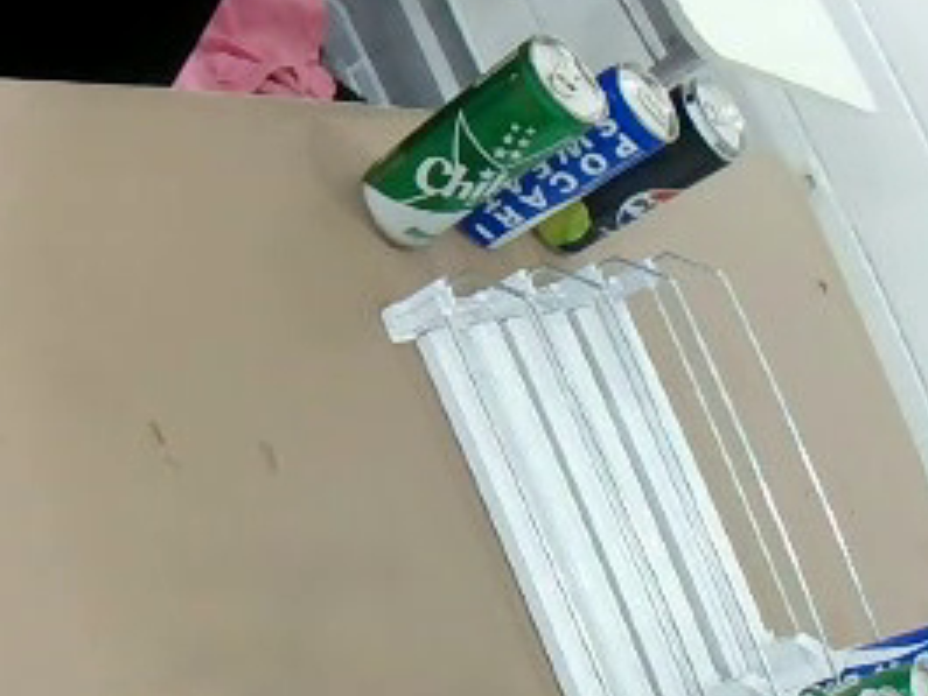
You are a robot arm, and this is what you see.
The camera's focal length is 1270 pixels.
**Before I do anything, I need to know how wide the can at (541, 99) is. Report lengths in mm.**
Approximately 45 millimeters

